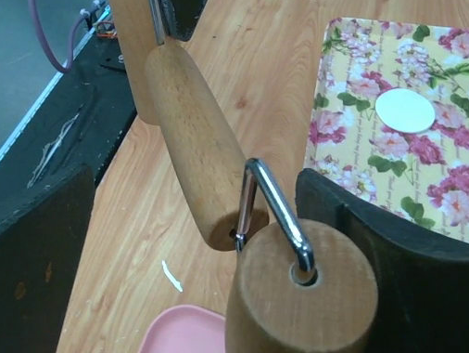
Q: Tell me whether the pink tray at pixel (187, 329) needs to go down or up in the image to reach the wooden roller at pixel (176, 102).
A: up
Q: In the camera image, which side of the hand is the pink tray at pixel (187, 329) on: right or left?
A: left
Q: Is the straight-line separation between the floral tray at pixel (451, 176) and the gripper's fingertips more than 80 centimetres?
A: No.
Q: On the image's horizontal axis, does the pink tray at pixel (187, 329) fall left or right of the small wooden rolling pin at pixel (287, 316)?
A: left
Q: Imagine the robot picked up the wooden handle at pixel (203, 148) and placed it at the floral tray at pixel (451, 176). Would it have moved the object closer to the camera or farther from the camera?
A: farther
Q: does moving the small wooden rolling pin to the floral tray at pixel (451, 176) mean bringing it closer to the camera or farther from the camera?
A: farther
